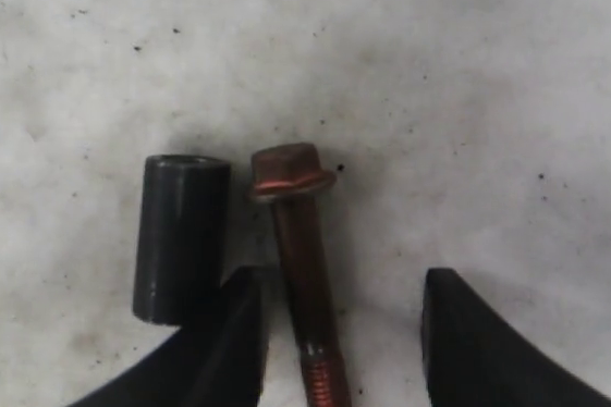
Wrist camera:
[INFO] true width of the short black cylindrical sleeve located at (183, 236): 1.7 centimeters
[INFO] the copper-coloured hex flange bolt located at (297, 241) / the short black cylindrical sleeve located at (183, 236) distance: 2.3 centimeters
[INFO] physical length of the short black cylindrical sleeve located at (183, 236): 3.4 centimeters
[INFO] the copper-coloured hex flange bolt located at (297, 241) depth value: 11.3 centimeters
